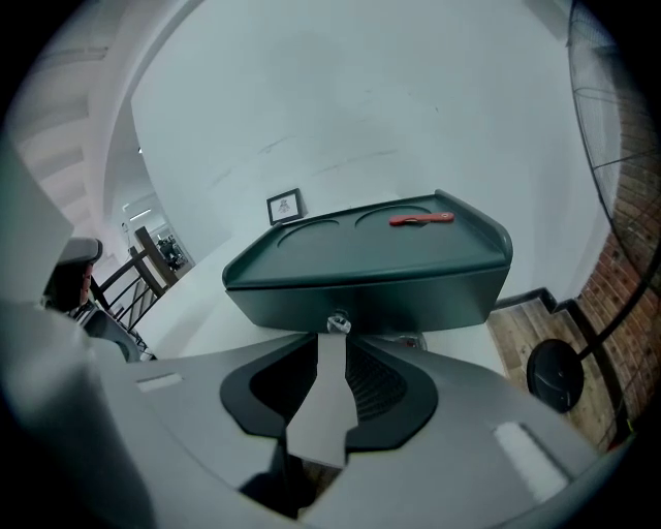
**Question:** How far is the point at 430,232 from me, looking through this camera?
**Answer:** The depth is 112 millimeters.

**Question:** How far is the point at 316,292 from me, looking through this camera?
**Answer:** The depth is 109 millimeters.

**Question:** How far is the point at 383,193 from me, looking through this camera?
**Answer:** The depth is 493 millimeters.

